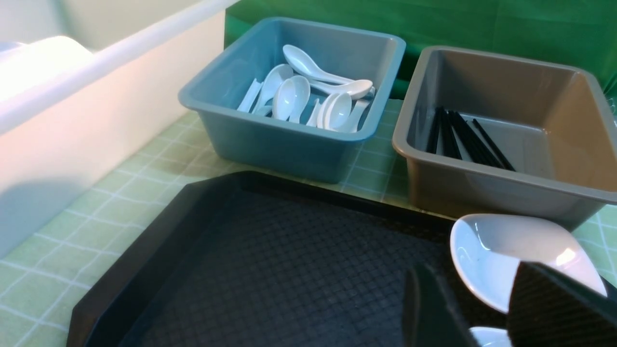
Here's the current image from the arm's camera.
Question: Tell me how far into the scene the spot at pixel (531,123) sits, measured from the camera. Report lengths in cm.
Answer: 65.9 cm

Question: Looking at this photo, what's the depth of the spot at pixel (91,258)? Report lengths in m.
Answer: 0.429 m

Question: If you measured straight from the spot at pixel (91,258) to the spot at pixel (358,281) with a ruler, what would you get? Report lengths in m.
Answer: 0.261 m

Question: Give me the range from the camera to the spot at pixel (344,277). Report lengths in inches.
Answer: 16.6 in

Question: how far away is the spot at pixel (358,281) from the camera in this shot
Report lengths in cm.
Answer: 41.8 cm

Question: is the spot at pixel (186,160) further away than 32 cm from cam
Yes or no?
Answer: yes

